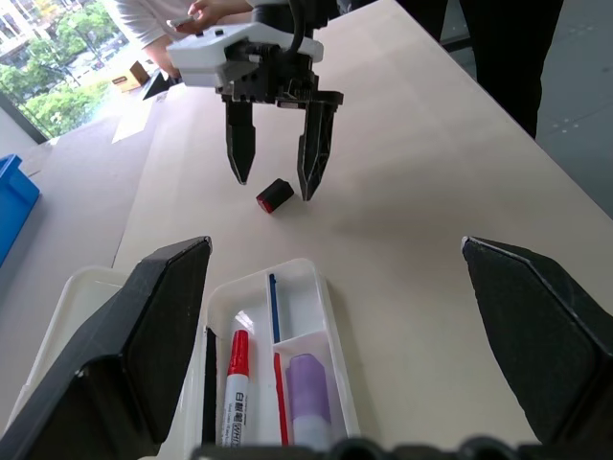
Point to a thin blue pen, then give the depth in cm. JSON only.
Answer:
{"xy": [273, 304], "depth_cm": 26.4}

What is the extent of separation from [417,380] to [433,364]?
0.013 m

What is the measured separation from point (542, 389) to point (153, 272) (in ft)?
0.256

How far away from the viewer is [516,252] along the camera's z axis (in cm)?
8.1

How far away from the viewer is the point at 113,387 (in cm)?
6.3

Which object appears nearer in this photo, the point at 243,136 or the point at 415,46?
the point at 243,136

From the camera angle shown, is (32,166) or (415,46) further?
(32,166)

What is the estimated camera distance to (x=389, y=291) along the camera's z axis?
9.78 inches

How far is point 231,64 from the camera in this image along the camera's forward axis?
22.7cm

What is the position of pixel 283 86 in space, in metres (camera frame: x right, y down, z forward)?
(-0.015, -0.097, 0.251)

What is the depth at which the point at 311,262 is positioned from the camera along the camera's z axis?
286mm

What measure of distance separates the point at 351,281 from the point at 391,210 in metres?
0.068

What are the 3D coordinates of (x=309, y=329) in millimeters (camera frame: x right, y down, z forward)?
(3, 64, 248)

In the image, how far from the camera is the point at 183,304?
0.085 metres

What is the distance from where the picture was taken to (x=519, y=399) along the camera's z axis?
7.9 cm

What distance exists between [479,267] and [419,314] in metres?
0.144

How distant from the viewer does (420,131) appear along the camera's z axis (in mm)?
341

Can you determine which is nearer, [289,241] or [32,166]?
[289,241]
